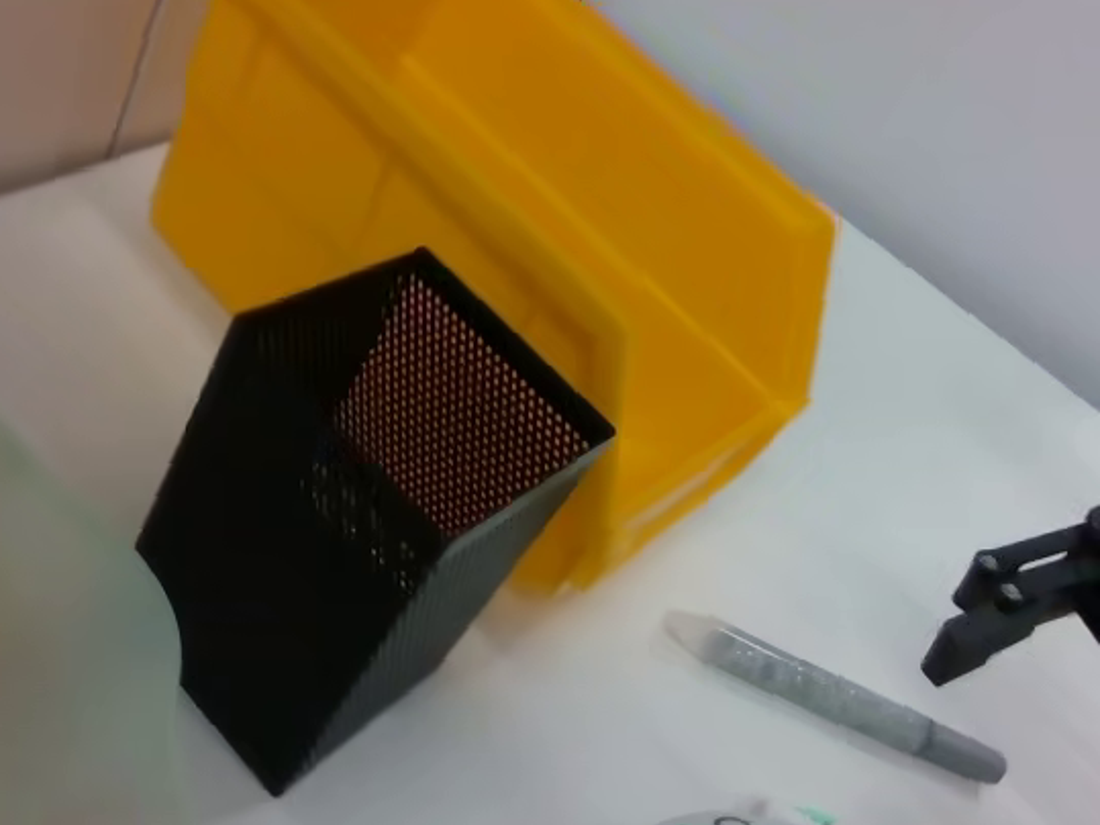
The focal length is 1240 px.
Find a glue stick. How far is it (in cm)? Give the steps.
Position in the image: (835, 693)
Edge pixels: (666, 621), (1000, 775)
Span in pixels = sqrt((1000 - 666)^2 + (775 - 621)^2) = 368 px
Real span ≈ 12.7 cm
Distance = focal length * real span / span in pixels = 1240 * 12.7 / 368 = 42.8 cm
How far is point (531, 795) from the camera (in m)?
0.359
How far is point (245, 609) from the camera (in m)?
0.306
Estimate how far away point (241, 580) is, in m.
0.304
